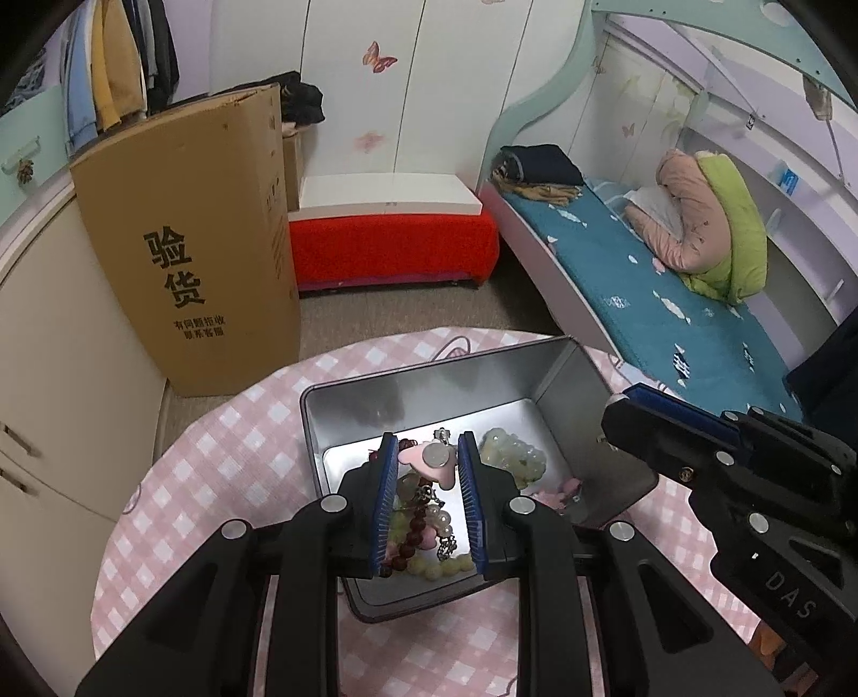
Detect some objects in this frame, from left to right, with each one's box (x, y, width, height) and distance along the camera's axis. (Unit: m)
- brown cardboard box: [71, 87, 229, 309]; 0.463 m
- dark folded clothing: [218, 71, 107, 56]; 0.722 m
- brown cardboard box: [283, 131, 21, 81]; 0.787 m
- white flat box: [289, 173, 193, 48]; 1.030 m
- red cloth: [290, 209, 209, 79]; 1.091 m
- gray metal tray: [301, 337, 356, 285]; 0.203 m
- dark folded clothing: [494, 144, 91, 42]; 1.079 m
- blue bed: [504, 182, 298, 238]; 1.138 m

